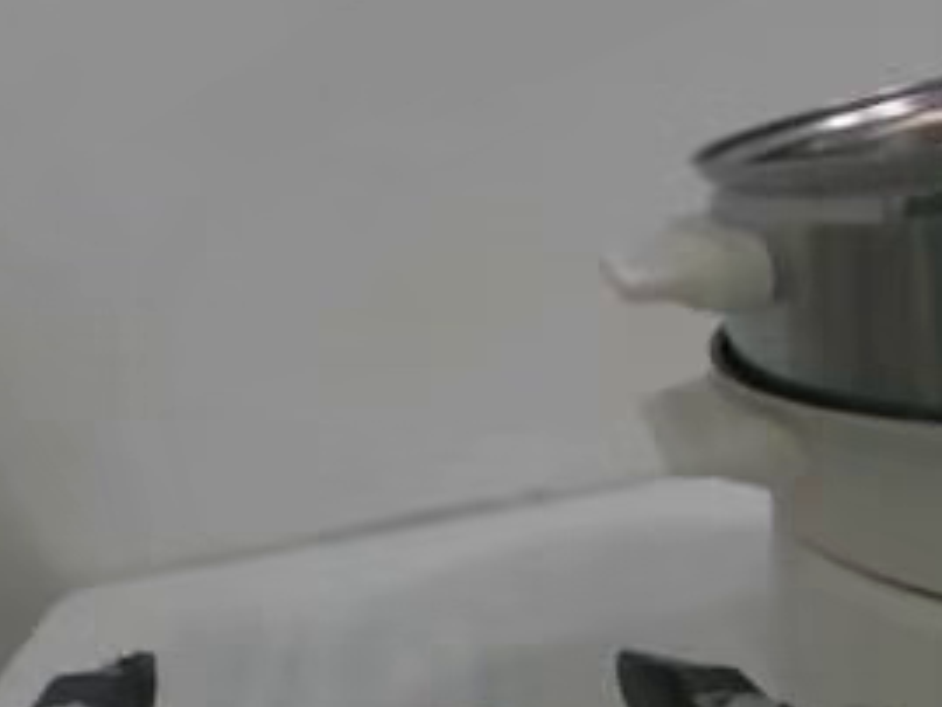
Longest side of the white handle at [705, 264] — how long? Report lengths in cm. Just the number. 5.2
